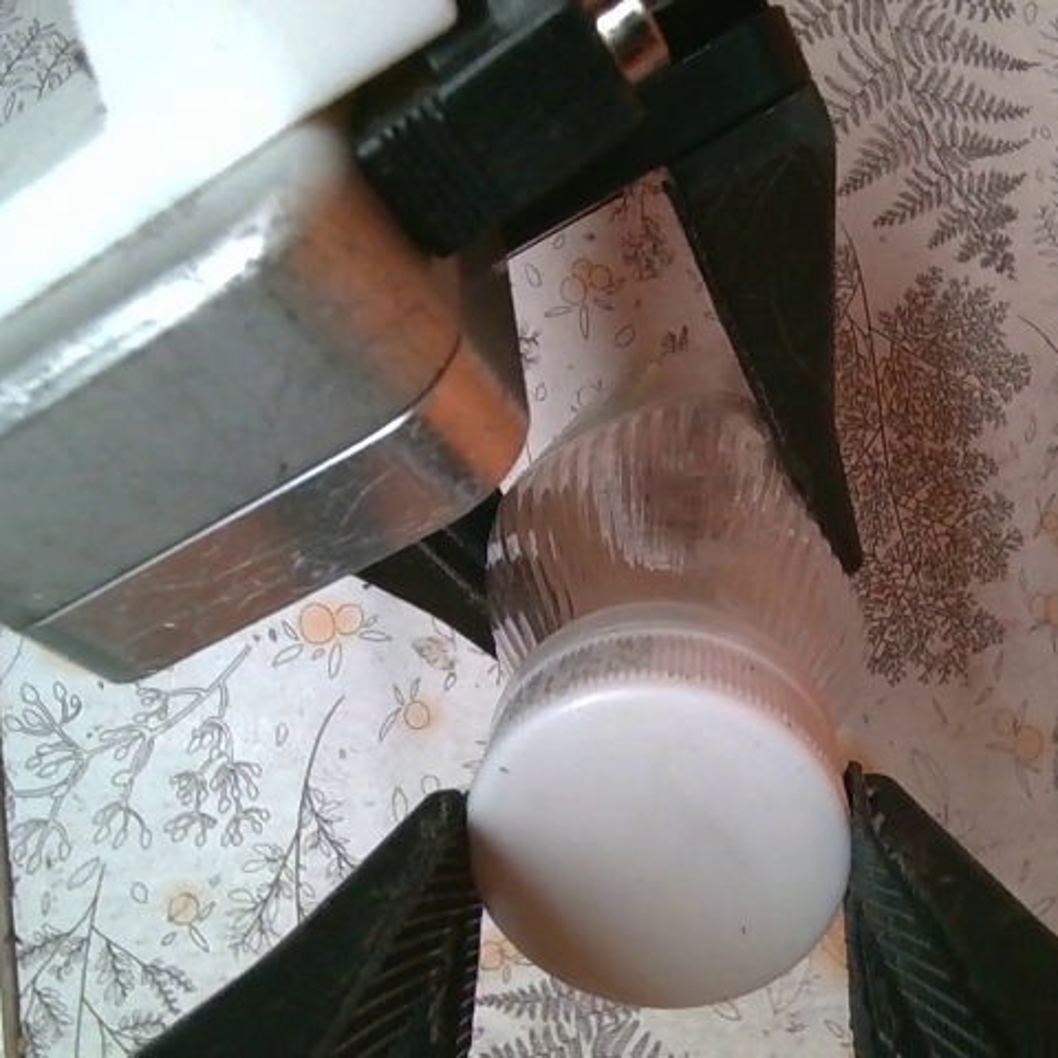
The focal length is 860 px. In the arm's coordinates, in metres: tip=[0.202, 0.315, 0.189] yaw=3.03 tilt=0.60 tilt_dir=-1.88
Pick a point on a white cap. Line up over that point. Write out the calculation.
White cap: pixel (660, 810)
Spot straight below the gripper: (653, 824)
Gap right in the picture: about -0.001 m
Gap up in the picture: about 0.004 m
Picture right, in the arm's axes = (cos(yaw), sin(yaw)) = (cos(3.03), sin(3.03)) = (-0.994, 0.111)
Picture up, in the arm's axes = (-sin(yaw), cos(yaw)) = (-0.111, -0.994)
Move = gap right * picture right + gap up * picture up = -0.001 * (-0.994, 0.111) + 0.004 * (-0.111, -0.994) = (0.001, -0.004) m
Goal = tip + move = (0.202, 0.315) + (0.001, -0.004) = (0.203, 0.311) m
Length of the move = sqrt(0.001^2 + (-0.004)^2) = 0.004 m
Lined up before moving (within 0.02 m)? 0.004 < 0.02, so yes
